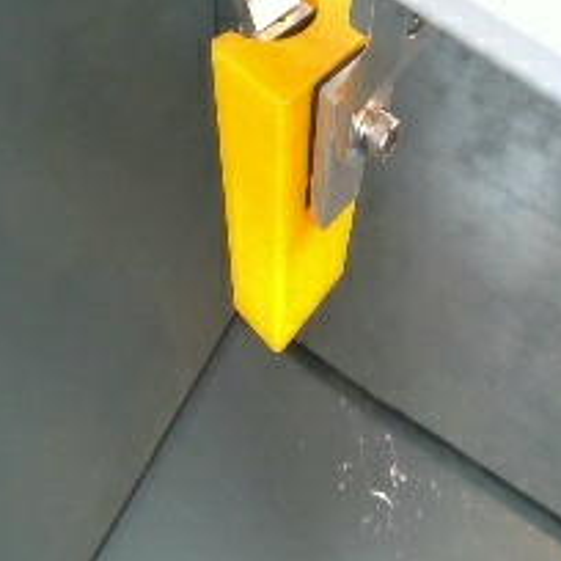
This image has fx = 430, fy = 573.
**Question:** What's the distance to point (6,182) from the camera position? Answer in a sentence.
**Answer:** Seen from the camera, point (6,182) lies at a depth of 0.217 m.

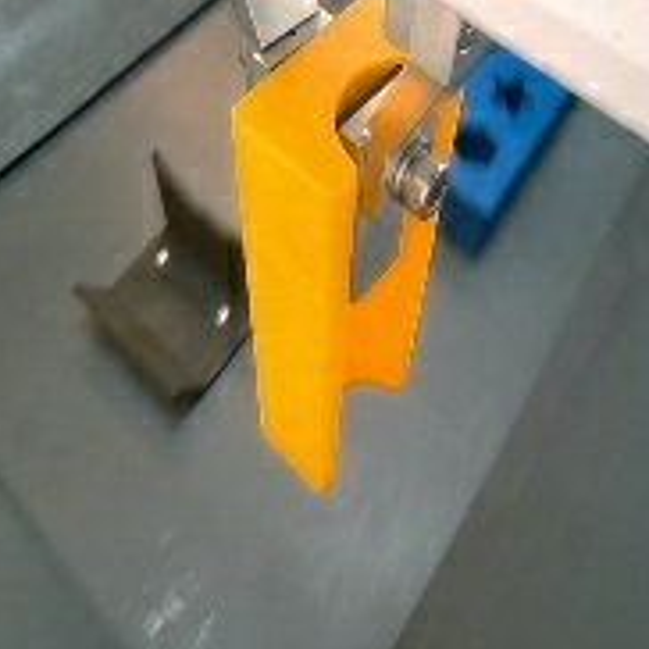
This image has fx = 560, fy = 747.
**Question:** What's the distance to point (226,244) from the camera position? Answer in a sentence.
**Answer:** Seen from the camera, point (226,244) lies at a depth of 0.456 m.

